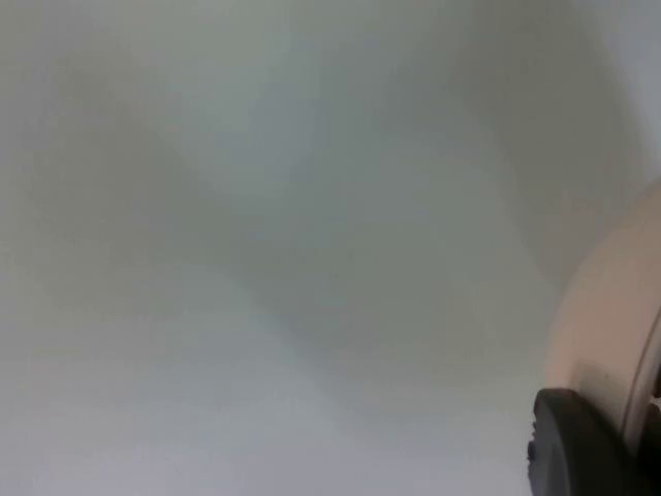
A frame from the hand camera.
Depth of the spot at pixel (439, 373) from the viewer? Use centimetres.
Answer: 24.0 cm
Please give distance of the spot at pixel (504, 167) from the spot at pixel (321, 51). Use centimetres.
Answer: 7.8 cm
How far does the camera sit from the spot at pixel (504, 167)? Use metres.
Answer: 0.231 m
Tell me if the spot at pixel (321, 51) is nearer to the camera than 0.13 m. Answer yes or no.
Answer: no
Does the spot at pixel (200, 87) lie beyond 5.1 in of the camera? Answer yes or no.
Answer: yes
